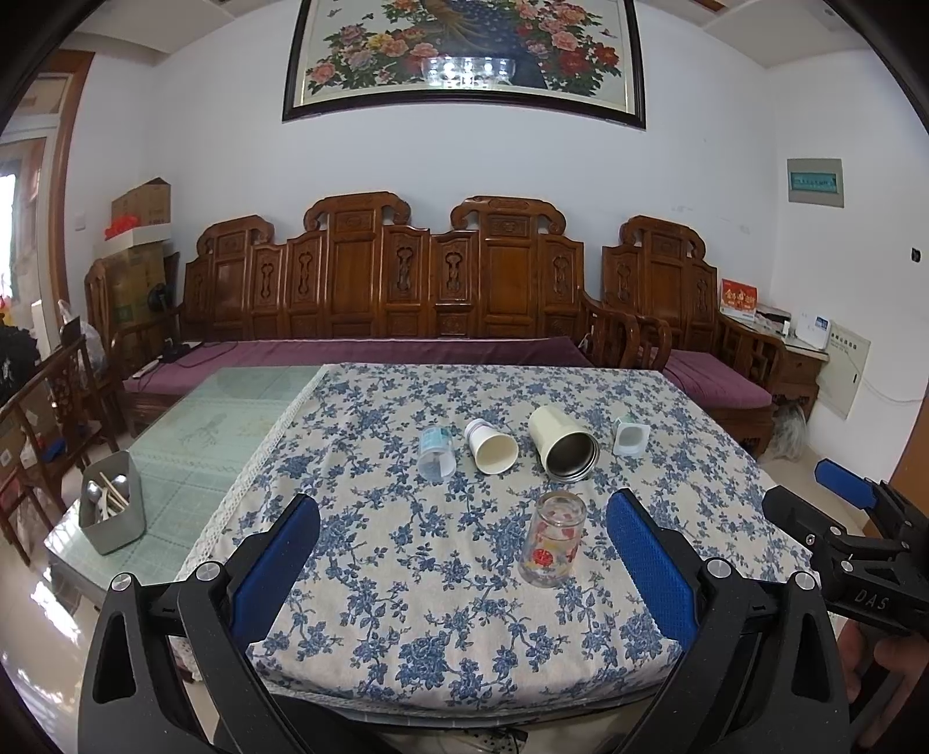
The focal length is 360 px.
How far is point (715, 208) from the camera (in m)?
1.40
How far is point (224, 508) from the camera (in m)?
0.43
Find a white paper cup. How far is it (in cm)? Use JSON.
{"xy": [494, 451], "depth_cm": 55.1}
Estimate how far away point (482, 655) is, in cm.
28.6
